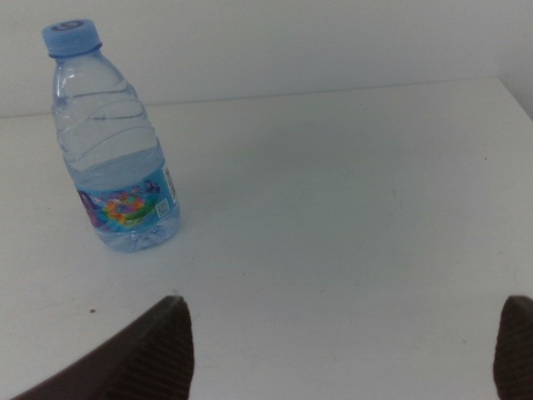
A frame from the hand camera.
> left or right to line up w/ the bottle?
Pretty sure it's left.
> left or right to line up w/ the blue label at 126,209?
Pretty sure it's left.
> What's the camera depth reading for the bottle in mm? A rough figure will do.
I'd estimate 338 millimetres.
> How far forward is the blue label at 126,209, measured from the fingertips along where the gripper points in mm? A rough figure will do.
It's 230 millimetres.
